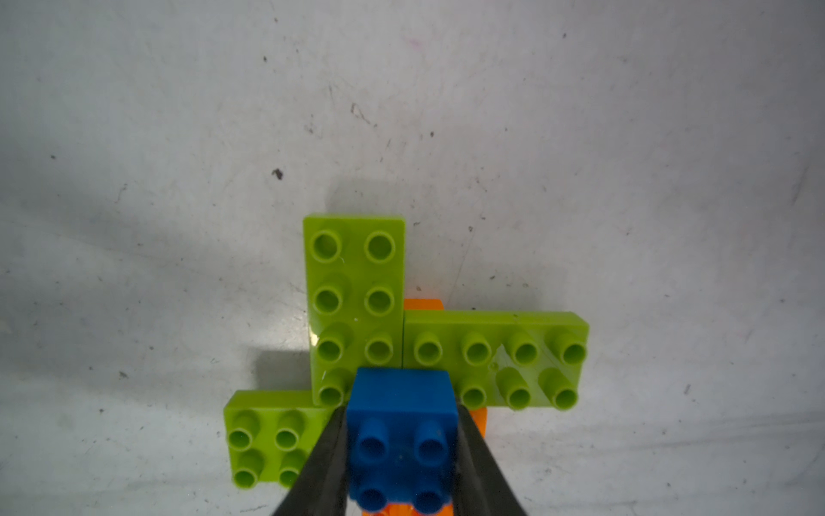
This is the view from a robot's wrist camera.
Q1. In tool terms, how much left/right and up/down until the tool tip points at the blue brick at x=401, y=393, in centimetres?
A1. left 0.1 centimeters, then up 1.7 centimeters

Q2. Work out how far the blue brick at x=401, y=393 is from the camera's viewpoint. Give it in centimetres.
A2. 8.5 centimeters

